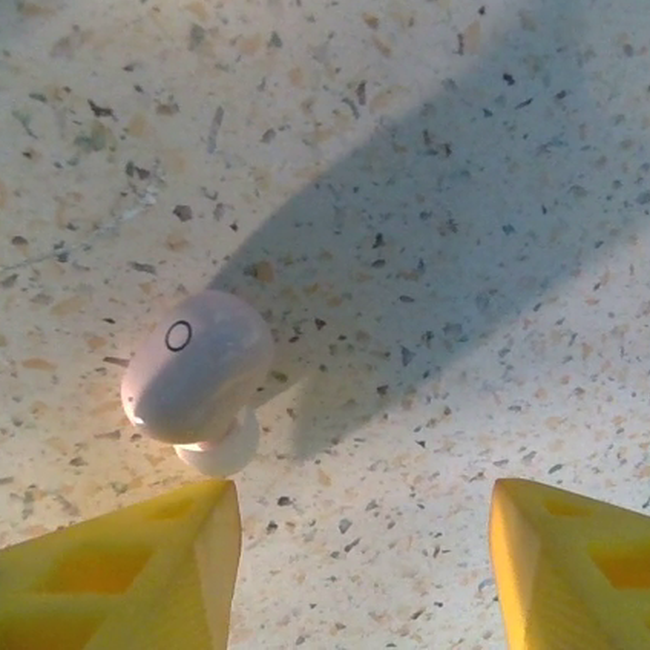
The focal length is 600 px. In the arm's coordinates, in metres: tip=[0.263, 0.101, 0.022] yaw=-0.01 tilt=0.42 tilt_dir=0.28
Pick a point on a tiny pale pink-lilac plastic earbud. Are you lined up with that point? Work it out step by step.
Tiny pale pink-lilac plastic earbud: pixel (198, 371)
Where the gripper would land: (335, 465)
Offset right in the picture ≈ -0.022 m
Offset up in the picture ≈ 0.027 m
Picture right, in the arm's axes = (cos(yaw), sin(yaw)) = (cos(-0.01), sin(-0.01)) = (1.000, -0.010)
Picture up, in the arm's axes = (-sin(yaw), cos(yaw)) = (0.010, 1.000)
Move = offset right × picture right + offset up × picture up = -0.022 × (1.000, -0.010) + 0.027 × (0.010, 1.000) = (-0.022, 0.027) m
New position = tip + move = (0.263, 0.101) + (-0.022, 0.027) = (0.241, 0.128) m
Distance to move = √((-0.022)² + 0.027²) = 0.035 m
Lined up (within 0.02 m)? 0.035 ≥ 0.02, so no
